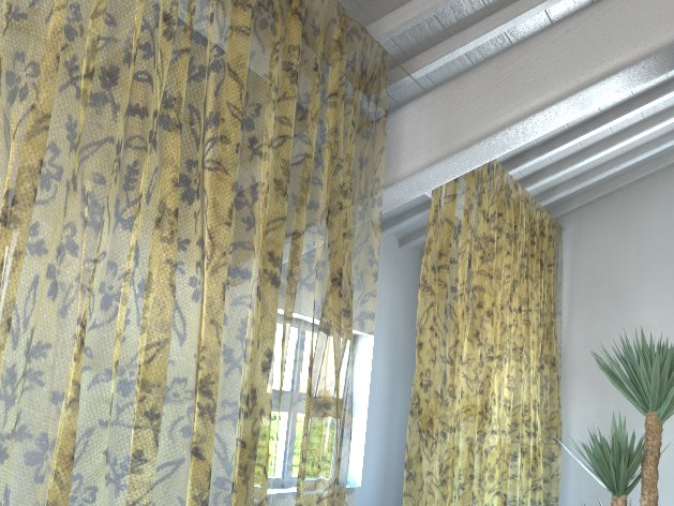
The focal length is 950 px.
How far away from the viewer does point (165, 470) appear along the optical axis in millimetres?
7205

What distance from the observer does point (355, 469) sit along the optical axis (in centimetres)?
872

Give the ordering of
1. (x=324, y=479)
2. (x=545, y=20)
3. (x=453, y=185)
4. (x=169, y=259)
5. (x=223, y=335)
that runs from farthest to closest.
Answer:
(x=453, y=185), (x=169, y=259), (x=324, y=479), (x=223, y=335), (x=545, y=20)

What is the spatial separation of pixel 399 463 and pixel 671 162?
2813 millimetres

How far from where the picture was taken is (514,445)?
1695cm

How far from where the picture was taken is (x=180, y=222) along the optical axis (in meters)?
7.74

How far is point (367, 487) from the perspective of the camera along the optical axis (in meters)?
6.03

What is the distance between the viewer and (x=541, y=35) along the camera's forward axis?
3.83 m

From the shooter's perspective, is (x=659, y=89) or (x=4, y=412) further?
(x=4, y=412)

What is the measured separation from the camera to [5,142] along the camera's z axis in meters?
7.20

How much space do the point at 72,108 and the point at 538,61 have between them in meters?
4.39

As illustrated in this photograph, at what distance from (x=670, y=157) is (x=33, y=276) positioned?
458 cm

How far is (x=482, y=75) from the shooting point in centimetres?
390

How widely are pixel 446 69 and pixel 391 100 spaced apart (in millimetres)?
304

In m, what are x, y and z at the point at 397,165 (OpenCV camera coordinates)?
(0.25, -0.37, 3.99)

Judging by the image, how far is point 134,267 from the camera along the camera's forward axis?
6540 millimetres

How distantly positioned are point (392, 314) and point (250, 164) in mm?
2437

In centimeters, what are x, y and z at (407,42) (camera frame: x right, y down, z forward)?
(31, -92, 412)

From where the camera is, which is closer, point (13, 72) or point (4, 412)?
point (4, 412)

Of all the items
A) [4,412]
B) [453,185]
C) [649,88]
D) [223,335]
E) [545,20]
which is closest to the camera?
[545,20]

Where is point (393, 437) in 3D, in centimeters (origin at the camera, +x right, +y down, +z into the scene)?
(38, 123, 643)

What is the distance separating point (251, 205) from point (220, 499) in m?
2.36

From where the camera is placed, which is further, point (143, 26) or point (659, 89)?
point (143, 26)
